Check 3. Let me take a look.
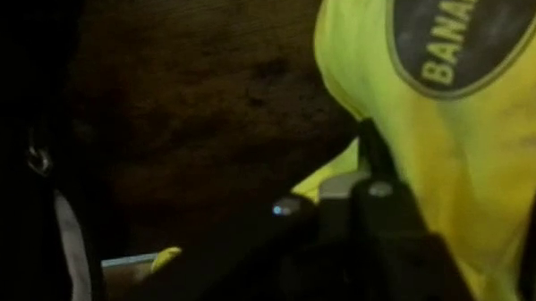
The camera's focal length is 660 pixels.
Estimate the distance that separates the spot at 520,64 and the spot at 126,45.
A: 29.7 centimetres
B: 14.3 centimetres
A: 29.7 centimetres
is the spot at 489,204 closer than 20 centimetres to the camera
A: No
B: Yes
B: Yes
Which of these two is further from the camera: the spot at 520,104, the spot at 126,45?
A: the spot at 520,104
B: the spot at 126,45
B: the spot at 126,45
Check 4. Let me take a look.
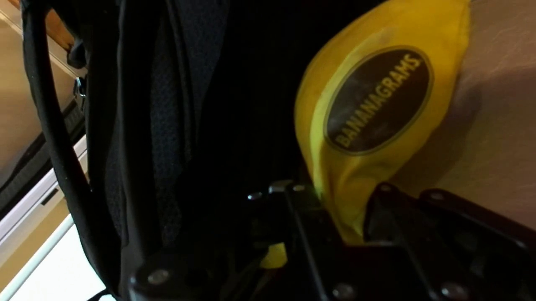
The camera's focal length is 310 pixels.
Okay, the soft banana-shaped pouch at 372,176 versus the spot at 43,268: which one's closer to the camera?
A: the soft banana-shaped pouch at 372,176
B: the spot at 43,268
A: the soft banana-shaped pouch at 372,176
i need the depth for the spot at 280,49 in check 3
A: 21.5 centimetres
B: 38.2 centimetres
B: 38.2 centimetres
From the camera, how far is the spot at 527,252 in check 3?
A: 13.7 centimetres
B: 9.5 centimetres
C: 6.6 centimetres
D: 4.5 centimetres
A: 13.7 centimetres
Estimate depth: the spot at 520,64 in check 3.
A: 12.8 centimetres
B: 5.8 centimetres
A: 12.8 centimetres
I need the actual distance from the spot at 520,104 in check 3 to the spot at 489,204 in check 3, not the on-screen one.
2.1 centimetres
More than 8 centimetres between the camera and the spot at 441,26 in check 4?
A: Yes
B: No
A: Yes
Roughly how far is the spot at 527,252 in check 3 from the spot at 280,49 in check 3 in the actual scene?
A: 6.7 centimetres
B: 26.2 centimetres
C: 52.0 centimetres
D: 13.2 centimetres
B: 26.2 centimetres
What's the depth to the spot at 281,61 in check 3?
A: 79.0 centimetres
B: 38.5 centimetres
B: 38.5 centimetres
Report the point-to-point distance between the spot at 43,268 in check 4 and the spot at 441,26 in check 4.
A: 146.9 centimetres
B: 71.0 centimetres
B: 71.0 centimetres
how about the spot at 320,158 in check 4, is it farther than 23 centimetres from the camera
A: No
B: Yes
A: No
